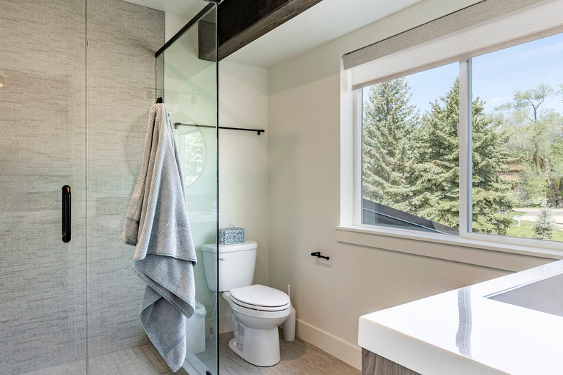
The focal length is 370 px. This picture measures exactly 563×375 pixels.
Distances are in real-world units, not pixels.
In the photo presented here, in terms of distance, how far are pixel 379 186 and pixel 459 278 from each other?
2.68 ft

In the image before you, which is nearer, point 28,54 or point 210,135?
point 28,54

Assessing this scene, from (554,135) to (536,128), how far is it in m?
0.08

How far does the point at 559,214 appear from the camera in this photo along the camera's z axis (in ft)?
6.03

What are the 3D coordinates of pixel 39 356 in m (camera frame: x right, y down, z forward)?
(-0.98, 0.69, 1.43)

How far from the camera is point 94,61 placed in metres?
1.53

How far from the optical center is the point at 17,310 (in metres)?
1.39

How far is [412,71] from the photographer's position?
230cm

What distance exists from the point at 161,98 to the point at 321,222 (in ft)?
5.02

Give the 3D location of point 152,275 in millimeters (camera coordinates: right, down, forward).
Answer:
(-586, 401, 1645)

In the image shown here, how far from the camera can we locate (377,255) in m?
2.41

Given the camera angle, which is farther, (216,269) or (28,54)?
(216,269)

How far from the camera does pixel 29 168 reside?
141 cm

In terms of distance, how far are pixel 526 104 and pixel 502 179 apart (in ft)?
1.28

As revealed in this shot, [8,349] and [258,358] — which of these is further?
[258,358]

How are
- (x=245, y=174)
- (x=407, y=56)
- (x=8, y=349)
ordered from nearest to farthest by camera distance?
(x=8, y=349) < (x=407, y=56) < (x=245, y=174)

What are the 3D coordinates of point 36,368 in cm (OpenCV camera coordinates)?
(-99, 73, 143)

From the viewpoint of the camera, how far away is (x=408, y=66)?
230 cm

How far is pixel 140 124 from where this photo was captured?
163 centimetres

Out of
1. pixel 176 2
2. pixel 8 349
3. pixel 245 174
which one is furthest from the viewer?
pixel 245 174

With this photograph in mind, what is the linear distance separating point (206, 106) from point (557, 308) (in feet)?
5.27

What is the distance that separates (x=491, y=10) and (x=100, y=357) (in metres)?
2.43

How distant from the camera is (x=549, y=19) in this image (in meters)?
1.72
